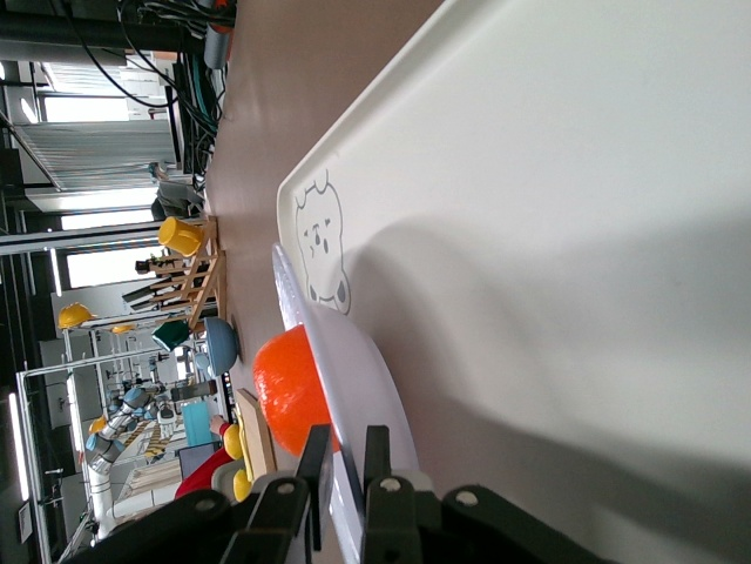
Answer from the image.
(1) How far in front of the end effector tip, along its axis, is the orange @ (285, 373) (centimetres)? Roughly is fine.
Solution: 6 centimetres
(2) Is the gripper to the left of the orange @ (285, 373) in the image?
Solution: No
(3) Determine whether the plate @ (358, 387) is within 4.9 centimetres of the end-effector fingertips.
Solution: Yes
